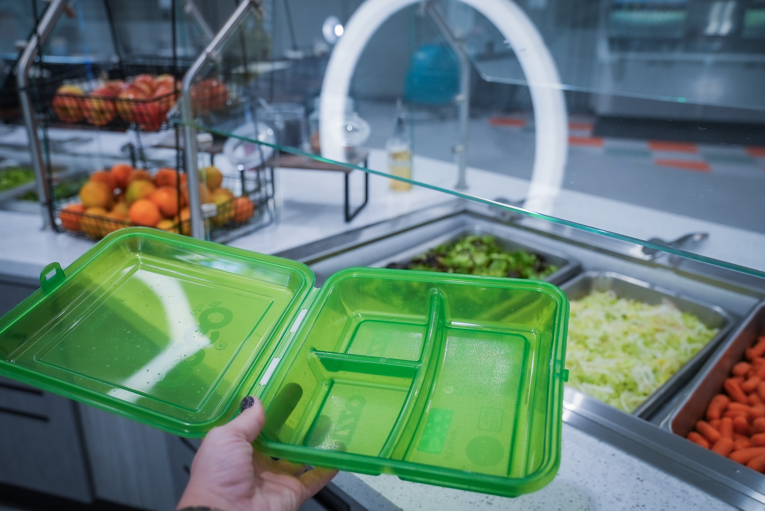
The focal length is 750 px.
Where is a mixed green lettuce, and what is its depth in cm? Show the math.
Position in the image: (483, 260)
Endpoints: (415, 257), (556, 266)
Span in the image = √((556 − 415)² + (266 − 257)²) = 141 px
Actual span ≈ 25.8 cm
Depth = focal length × actual span ÷ span in the image = 750 × 25.8 ÷ 141 = 137.2 cm
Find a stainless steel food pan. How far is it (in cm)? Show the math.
Position in the image: (502, 242)
Endpoints: (369, 265), (578, 263)
Span in the image = √((578 − 369)² + (265 − 263)²) = 209 px
Actual span ≈ 38.8 cm
Depth = focal length × actual span ÷ span in the image = 750 × 38.8 ÷ 209 = 139.2 cm
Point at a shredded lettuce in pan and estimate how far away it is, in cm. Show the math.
Position in the image: (629, 347)
Endpoints: (566, 356), (716, 333)
Span in the image = √((716 − 566)² + (356 − 333)²) = 152 px
Actual span ≈ 24.2 cm
Depth = focal length × actual span ÷ span in the image = 750 × 24.2 ÷ 152 = 119.4 cm
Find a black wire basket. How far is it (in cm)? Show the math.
Position in the image: (217, 208)
Endpoints: (53, 225), (272, 200)
Span in the image = √((272 − 53)² + (225 − 200)²) = 220 px
Actual span ≈ 40.2 cm
Depth = focal length × actual span ÷ span in the image = 750 × 40.2 ÷ 220 = 137.0 cm
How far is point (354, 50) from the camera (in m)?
1.44
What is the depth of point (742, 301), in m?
1.23
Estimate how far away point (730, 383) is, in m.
1.12
